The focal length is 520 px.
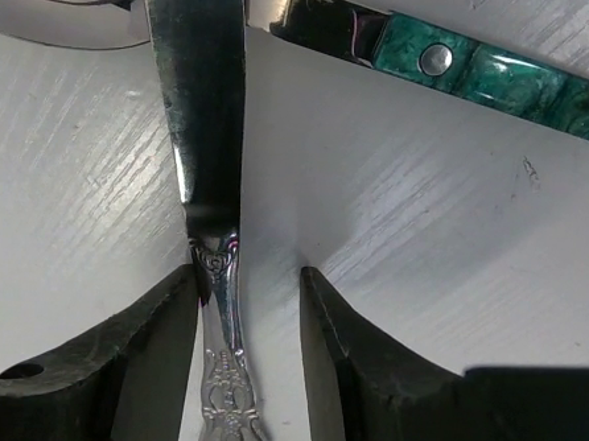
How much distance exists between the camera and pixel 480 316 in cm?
15.9

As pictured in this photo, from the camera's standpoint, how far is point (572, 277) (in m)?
0.152

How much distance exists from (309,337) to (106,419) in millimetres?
58

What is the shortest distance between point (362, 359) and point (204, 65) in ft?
0.207

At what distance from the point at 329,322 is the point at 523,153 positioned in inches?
2.76

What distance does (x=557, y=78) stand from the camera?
0.112 metres

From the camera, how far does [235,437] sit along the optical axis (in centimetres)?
18.1

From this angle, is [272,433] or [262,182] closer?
[262,182]

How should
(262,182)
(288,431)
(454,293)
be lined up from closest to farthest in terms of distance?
(262,182), (454,293), (288,431)

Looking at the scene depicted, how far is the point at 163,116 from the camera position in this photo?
0.406ft

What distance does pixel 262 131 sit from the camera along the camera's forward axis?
0.127m

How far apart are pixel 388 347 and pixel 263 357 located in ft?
0.279

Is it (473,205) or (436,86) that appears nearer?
(436,86)

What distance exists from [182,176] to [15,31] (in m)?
0.045

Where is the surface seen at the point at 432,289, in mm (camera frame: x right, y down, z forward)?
(40, 20, 153)

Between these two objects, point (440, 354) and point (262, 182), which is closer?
point (262, 182)

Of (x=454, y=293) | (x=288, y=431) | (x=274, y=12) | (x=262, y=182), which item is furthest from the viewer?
(x=288, y=431)

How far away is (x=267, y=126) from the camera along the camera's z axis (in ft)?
0.413

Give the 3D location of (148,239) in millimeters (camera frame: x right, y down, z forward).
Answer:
(-40, 5, 142)

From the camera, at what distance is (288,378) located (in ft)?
0.560

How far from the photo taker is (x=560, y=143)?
13.1 cm

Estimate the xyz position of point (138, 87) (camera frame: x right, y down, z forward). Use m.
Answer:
(-0.037, -0.031, 0.120)
